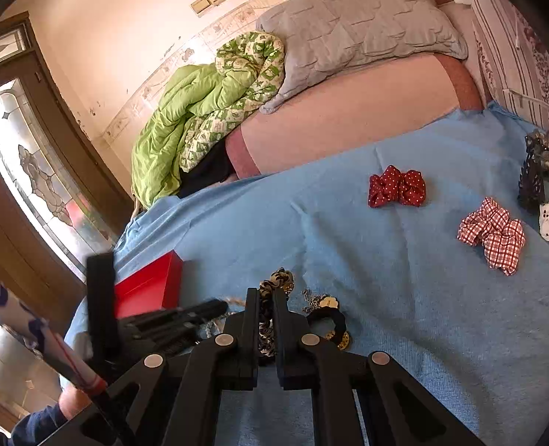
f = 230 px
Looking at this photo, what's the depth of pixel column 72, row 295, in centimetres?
approximately 74.3 centimetres

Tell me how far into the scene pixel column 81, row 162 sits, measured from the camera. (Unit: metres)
approximately 0.922 metres

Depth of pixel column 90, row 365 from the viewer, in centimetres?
approximately 10.1 centimetres

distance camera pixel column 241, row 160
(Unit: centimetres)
approximately 67.9 centimetres

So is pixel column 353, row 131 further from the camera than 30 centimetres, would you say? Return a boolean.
true

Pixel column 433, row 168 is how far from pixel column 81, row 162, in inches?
approximately 59.8 inches

